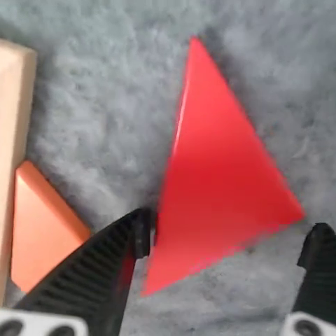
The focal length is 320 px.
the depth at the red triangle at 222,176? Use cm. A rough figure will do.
Roughly 10 centimeters
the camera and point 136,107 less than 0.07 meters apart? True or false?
False
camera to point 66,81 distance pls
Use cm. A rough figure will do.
Roughly 10 centimeters
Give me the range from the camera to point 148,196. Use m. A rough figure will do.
Roughly 0.12 meters
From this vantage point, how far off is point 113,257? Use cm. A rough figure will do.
Roughly 10 centimeters
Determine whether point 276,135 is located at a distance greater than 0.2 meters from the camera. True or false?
False
